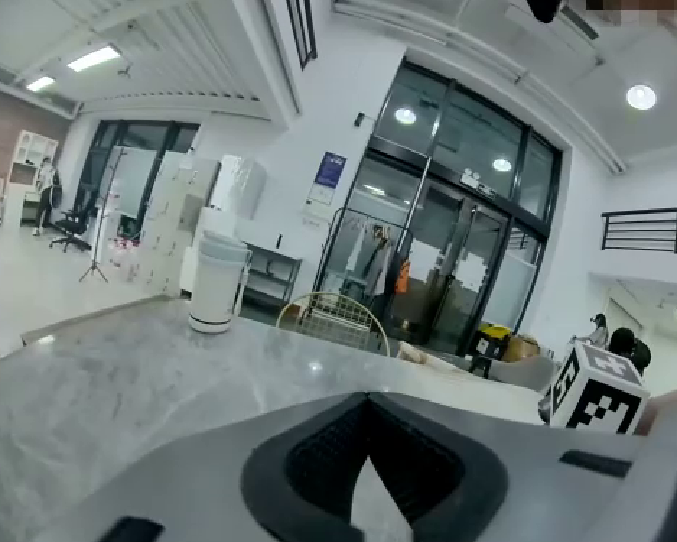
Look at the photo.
<question>Find the distance between the point at (x=350, y=155) and the camera. [cm] Round it. Number only.</question>
<answer>269</answer>
<question>Find the distance between the point at (x=324, y=324) and the camera. [cm] Round it. Number only.</question>
<answer>271</answer>
<question>Find the distance between the point at (x=396, y=93) and the camera. [cm] Round it. Number only.</question>
<answer>291</answer>
<question>Find the distance between the point at (x=396, y=119) and the camera. [cm] Round it. Number only.</question>
<answer>294</answer>
<question>Find the distance between the point at (x=542, y=383) and the camera. [cm] Round it. Number only.</question>
<answer>82</answer>
<question>Find the distance between the point at (x=530, y=145) and the camera. [cm] Round it. Number only.</question>
<answer>284</answer>
